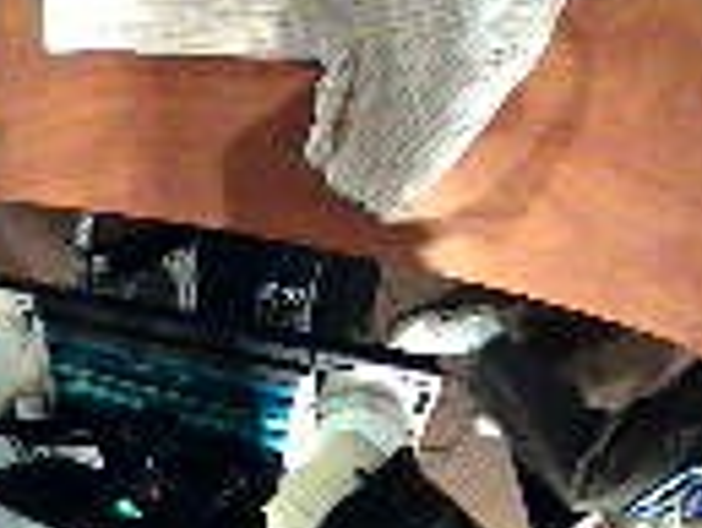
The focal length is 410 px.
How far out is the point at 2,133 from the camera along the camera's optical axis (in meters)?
0.298

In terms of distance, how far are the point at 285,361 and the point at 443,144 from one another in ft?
0.836

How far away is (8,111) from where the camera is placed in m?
0.293

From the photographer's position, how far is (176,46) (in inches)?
10.82

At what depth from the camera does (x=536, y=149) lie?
0.983 feet

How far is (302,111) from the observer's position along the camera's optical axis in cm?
29.8

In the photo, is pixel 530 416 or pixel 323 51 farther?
pixel 530 416

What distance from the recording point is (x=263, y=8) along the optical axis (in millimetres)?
264

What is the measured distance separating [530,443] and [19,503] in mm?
801

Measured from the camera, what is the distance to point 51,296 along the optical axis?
398mm

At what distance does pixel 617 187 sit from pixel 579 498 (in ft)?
1.823

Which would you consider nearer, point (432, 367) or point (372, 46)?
point (372, 46)

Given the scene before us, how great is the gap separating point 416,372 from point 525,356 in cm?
57.6

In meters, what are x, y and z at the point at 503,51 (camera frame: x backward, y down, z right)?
(-0.267, -0.145, 0.108)

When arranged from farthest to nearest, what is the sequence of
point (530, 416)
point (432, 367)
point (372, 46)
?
1. point (530, 416)
2. point (432, 367)
3. point (372, 46)

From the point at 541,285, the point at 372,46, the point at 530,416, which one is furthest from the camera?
the point at 530,416

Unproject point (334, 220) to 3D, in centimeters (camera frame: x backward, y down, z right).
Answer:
(-31.8, -3.4, -1.2)

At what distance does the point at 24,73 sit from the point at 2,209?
1.213 metres

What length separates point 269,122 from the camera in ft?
0.985

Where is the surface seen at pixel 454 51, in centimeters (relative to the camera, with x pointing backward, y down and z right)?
(-27.0, -14.4, 7.4)

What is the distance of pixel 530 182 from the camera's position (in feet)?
1.004

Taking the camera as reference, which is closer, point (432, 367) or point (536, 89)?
point (536, 89)

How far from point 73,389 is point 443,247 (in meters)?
0.467
